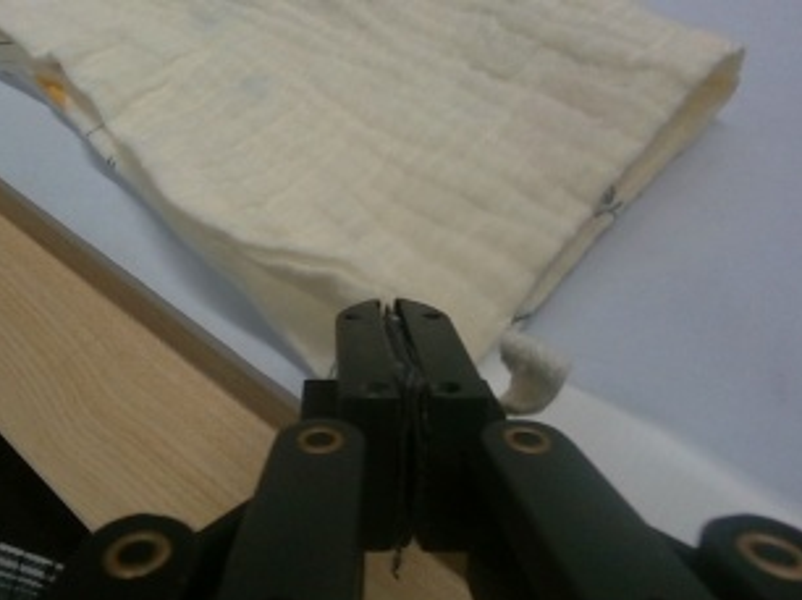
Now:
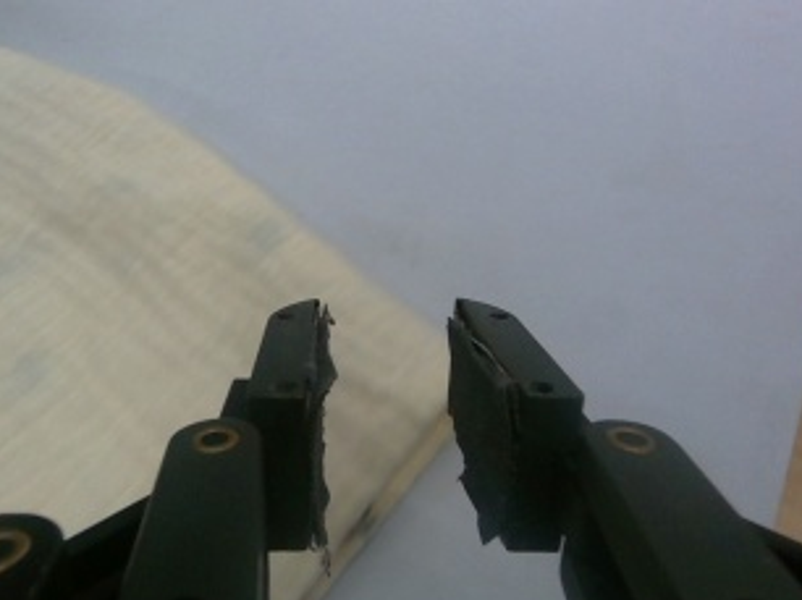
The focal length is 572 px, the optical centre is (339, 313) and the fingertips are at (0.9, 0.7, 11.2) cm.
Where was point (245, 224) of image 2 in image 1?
out of view
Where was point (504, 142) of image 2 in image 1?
out of view
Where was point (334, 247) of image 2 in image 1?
out of view
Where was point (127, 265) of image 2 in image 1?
[337, 3]
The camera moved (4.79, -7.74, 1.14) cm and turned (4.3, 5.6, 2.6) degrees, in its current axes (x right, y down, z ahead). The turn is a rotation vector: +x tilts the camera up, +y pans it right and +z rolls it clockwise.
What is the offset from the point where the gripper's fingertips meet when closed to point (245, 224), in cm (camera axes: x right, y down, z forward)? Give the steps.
Same point in image 1: out of view, so can't triangulate
Depth by eye ≈ 20.7 cm
Right of the camera = (x - centre x) · depth / focal length = (245 - 339) · 20.7 / 572 = -3.4 cm
Down from the camera = (y - centre y) · depth / focal length = (224 - 313) · 20.7 / 572 = -3.2 cm
Offset = (right, down, depth) - fingertips = (-3.4, -3.2, 20.7) - (0.9, 0.7, 11.2) = (-4.3, -3.9, 9.5) cm
Between the fingers? no
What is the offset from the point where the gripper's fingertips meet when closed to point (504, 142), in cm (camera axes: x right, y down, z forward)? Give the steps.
Same point in image 1: out of view, so can't triangulate
Depth by eye ≈ 22.6 cm
Right of the camera = (x - centre x) · depth / focal length = (504 - 339) · 22.6 / 572 = 6.5 cm
Down from the camera = (y - centre y) · depth / focal length = (142 - 313) · 22.6 / 572 = -6.8 cm
Offset = (right, down, depth) - fingertips = (6.5, -6.8, 22.6) - (0.9, 0.7, 11.2) = (5.6, -7.5, 11.4) cm
Between the fingers? no
